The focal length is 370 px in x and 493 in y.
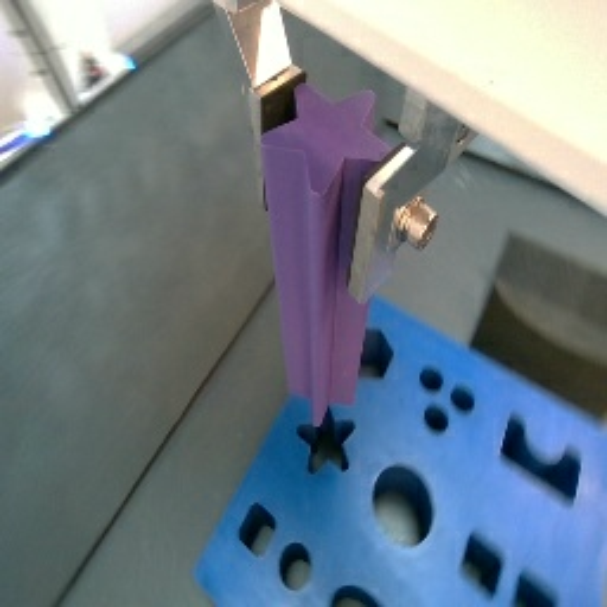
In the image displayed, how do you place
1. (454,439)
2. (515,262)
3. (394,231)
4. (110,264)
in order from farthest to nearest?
(515,262)
(110,264)
(454,439)
(394,231)

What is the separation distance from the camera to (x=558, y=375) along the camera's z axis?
32.7 centimetres

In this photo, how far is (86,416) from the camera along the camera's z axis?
1.022ft

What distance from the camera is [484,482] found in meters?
0.267

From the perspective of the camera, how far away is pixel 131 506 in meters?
0.328

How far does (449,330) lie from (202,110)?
1.018ft

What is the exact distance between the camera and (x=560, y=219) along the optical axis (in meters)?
0.445

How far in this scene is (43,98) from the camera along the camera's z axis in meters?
0.469

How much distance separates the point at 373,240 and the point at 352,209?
0.061ft

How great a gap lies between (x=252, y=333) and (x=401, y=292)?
0.552 feet

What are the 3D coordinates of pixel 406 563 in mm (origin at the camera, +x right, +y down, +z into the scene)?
(74, 130, 247)

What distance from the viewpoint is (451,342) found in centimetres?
32.2

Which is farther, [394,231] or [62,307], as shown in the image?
[62,307]

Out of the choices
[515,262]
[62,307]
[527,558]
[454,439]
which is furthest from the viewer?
[515,262]

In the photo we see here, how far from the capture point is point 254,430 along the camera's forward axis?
1.156ft

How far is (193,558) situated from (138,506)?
64 millimetres

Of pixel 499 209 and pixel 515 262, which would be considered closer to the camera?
pixel 515 262

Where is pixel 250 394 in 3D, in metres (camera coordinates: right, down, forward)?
(-0.046, 0.066, 0.370)

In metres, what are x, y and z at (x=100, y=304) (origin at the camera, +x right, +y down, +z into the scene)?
(-0.171, -0.001, 0.323)

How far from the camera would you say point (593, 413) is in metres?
0.327

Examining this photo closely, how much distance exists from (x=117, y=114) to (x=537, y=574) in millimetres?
428

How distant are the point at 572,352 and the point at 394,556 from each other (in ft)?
0.650

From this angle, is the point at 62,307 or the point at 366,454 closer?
the point at 366,454
